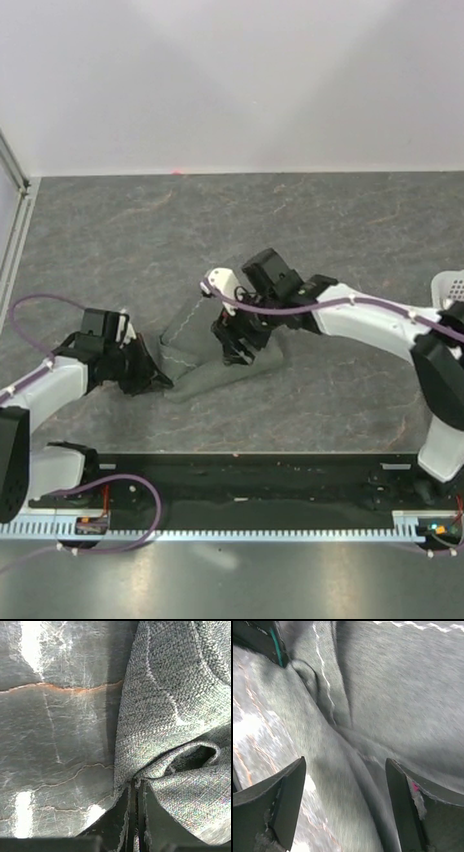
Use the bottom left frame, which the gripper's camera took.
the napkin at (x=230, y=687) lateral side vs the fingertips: Right.
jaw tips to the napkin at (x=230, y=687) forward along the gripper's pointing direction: 0.012 metres.
